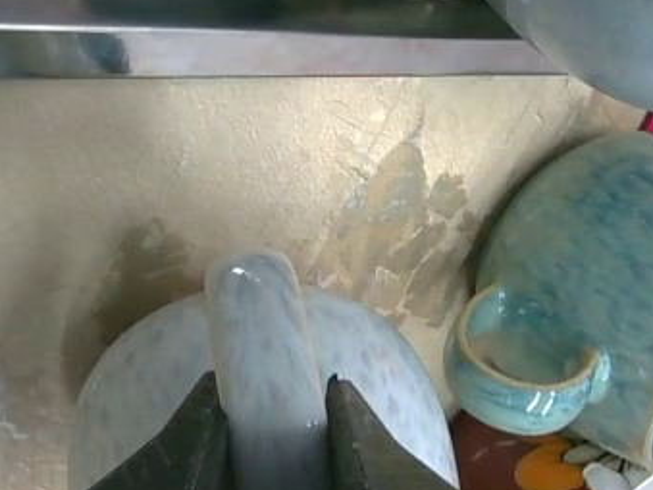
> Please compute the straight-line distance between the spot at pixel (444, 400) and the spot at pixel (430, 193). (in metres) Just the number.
0.114
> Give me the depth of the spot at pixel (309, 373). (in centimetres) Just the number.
12.2
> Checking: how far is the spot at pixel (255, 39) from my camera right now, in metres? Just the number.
0.177
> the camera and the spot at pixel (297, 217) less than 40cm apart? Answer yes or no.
yes
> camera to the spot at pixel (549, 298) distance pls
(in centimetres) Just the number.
24.5
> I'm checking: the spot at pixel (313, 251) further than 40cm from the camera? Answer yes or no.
no
